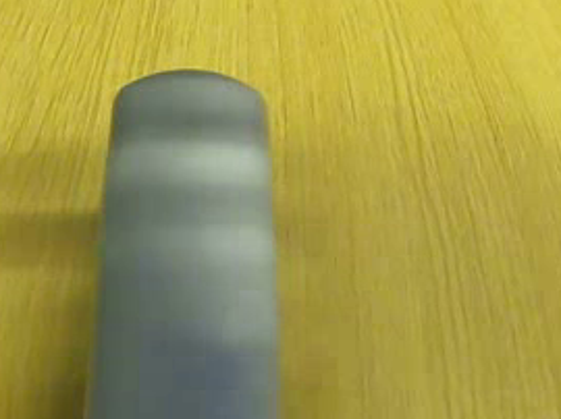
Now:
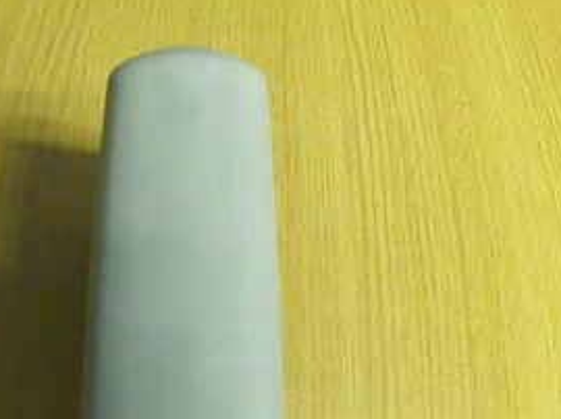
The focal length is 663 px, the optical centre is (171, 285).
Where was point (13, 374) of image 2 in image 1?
out of view
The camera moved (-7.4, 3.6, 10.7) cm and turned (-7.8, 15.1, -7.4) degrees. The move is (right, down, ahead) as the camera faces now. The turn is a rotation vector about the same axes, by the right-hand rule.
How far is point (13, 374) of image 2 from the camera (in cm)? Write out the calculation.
In image 1: out of view, so can't triangulate
Depth ~ 19.0 cm
